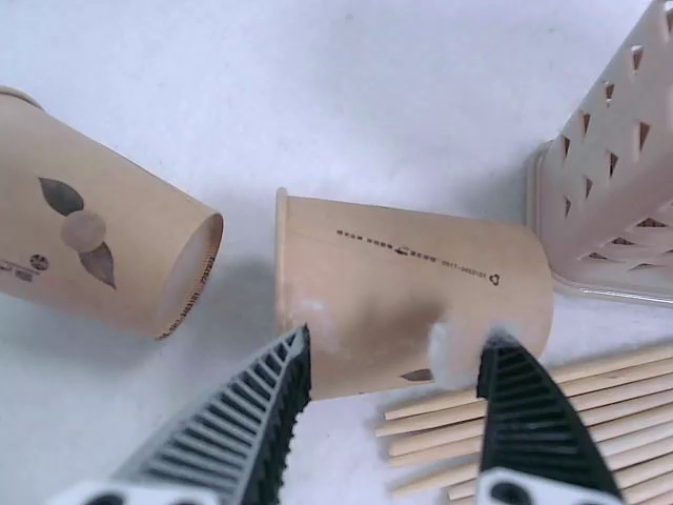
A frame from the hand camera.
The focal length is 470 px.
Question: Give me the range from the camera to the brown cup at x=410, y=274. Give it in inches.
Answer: 5.3 inches.

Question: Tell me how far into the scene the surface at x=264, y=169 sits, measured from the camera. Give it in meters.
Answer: 0.217 meters.

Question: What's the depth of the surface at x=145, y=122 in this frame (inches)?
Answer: 8.8 inches.

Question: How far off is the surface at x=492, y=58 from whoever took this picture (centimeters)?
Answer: 23.1 centimeters.

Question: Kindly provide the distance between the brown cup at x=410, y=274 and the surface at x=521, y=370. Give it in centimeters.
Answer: 4.1 centimeters.

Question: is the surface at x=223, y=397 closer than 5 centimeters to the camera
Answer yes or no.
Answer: No.

